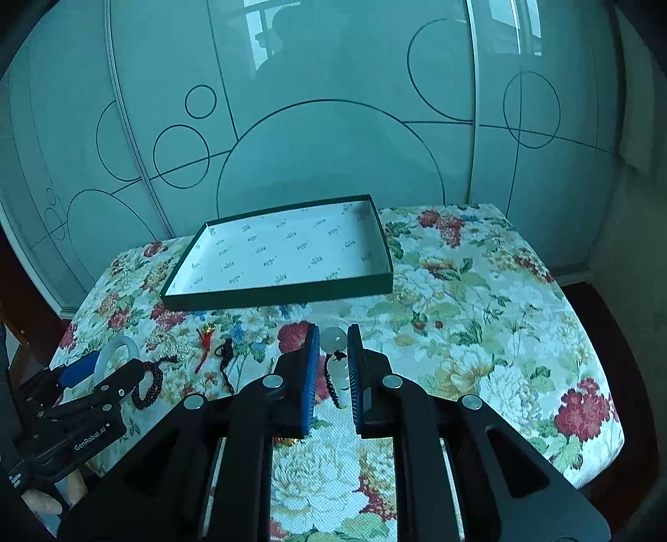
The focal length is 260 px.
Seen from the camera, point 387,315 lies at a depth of 29.0 cm.
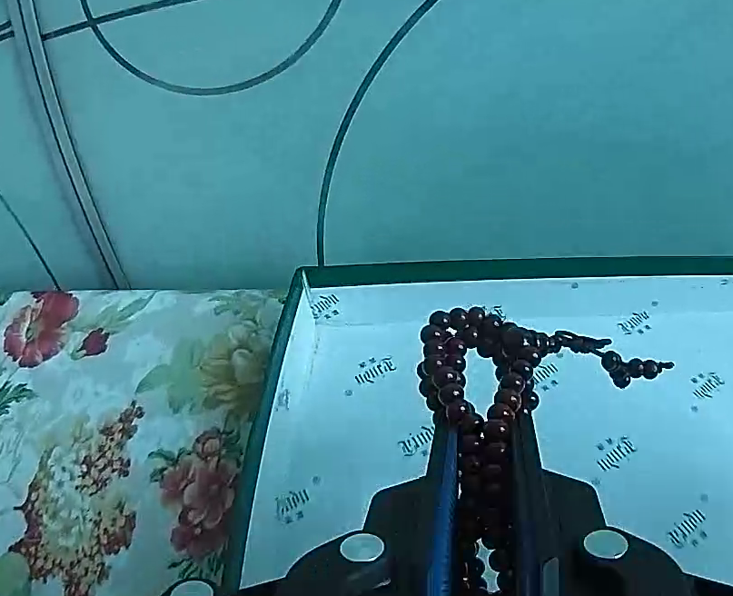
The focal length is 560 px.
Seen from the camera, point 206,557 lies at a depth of 19.1 cm.
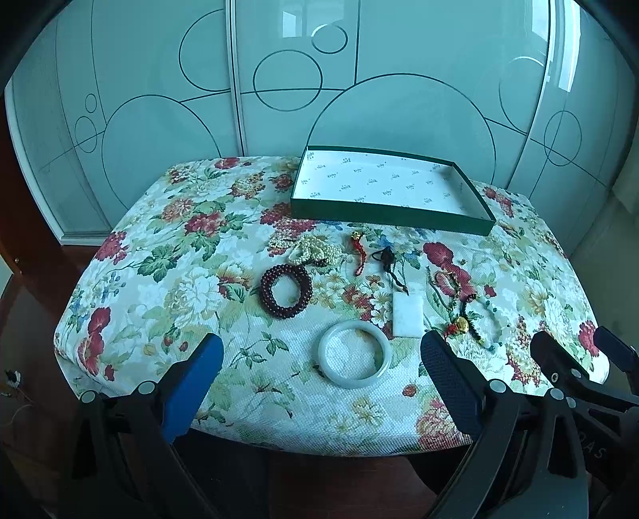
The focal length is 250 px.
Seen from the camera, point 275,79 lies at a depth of 40.5 cm.
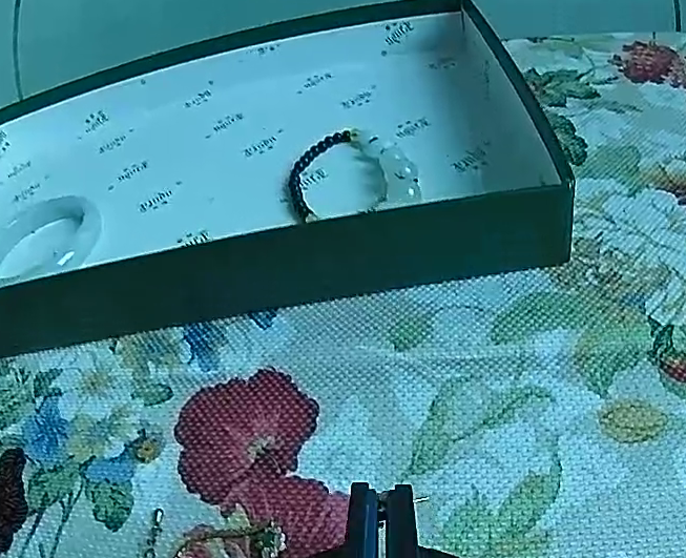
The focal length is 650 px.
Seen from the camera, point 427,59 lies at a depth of 36.9 cm.
